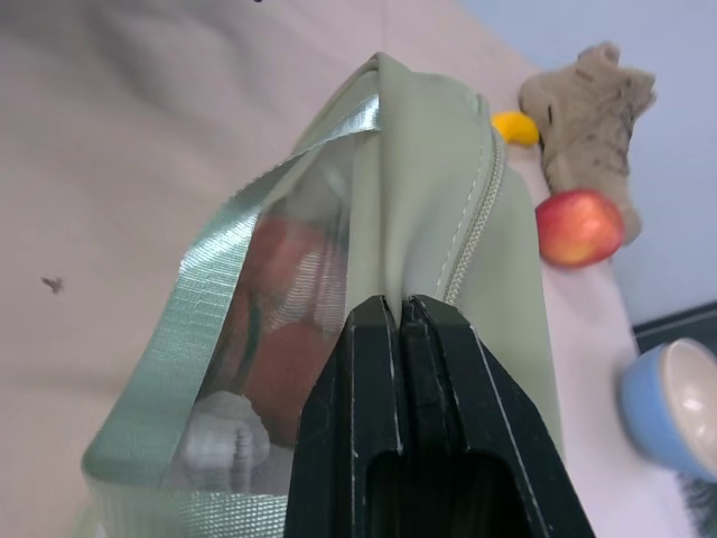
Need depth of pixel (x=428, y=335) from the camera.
77mm
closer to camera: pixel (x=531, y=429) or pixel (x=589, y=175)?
pixel (x=531, y=429)
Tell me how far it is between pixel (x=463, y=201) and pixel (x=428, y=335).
55mm
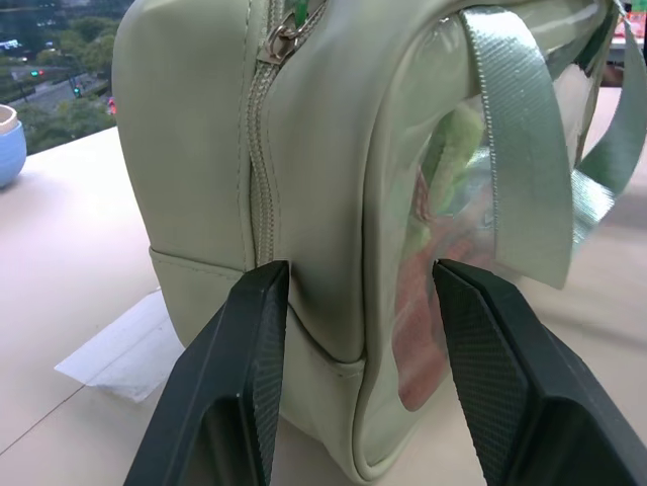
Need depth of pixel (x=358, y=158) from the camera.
79mm
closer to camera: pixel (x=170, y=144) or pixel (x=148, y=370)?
pixel (x=170, y=144)
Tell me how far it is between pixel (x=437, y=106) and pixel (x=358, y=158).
27mm
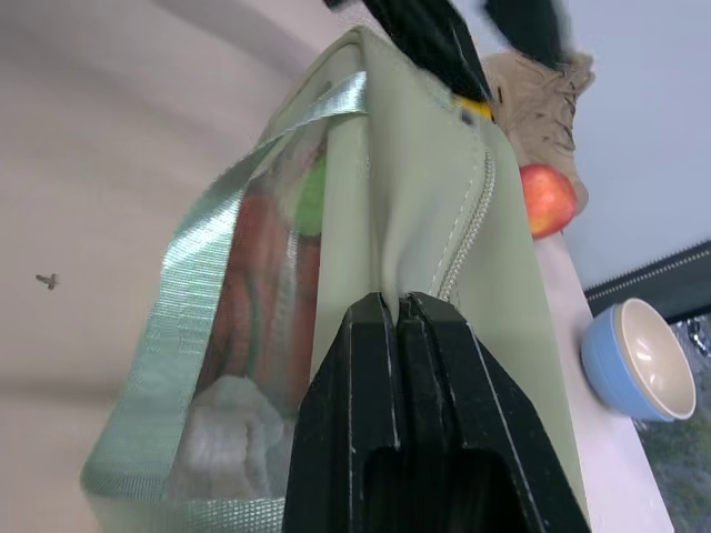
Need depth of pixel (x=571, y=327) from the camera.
470mm
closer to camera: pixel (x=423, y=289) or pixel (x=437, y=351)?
pixel (x=437, y=351)
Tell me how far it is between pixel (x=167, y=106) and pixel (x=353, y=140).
195mm
